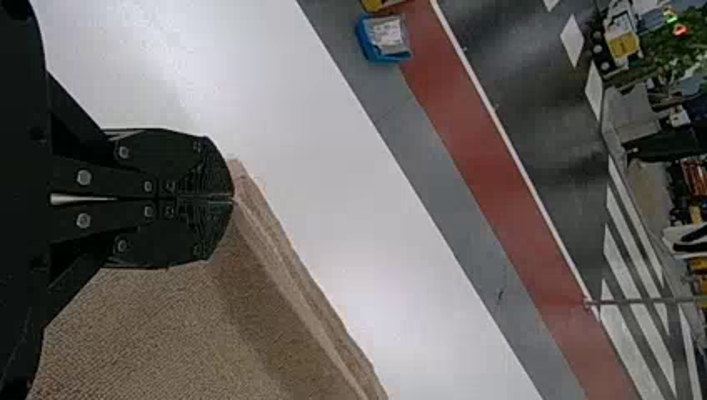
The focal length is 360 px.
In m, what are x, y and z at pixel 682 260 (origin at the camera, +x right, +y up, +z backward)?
(6.262, -1.189, -6.805)

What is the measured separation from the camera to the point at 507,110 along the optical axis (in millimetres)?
3006

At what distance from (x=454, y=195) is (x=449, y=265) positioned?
1.68m

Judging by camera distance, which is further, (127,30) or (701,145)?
(701,145)

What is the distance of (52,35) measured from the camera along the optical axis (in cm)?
22.8

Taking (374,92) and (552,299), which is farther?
(552,299)

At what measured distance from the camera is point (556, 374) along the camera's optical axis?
7.626ft

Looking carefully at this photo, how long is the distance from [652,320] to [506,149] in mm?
3751

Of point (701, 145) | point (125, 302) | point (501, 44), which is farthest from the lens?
point (701, 145)

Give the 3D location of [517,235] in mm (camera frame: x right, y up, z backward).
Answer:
(1129, -258, -2478)

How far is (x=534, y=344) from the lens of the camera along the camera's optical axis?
2.23 m

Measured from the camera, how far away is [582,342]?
278.0 centimetres

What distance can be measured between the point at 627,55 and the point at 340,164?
340.23 inches

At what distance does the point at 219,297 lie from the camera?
257mm

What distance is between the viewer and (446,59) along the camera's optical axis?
8.027ft

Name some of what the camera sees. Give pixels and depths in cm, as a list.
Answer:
- towel [167, 332]: 23.1 cm

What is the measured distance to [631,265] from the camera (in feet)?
14.86

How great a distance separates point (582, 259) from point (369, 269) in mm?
3668
